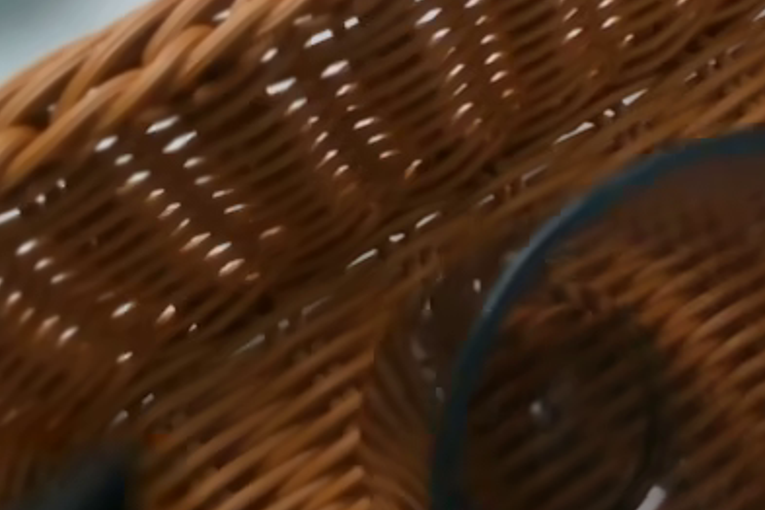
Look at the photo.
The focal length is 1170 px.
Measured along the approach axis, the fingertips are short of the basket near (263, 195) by 7.4cm.
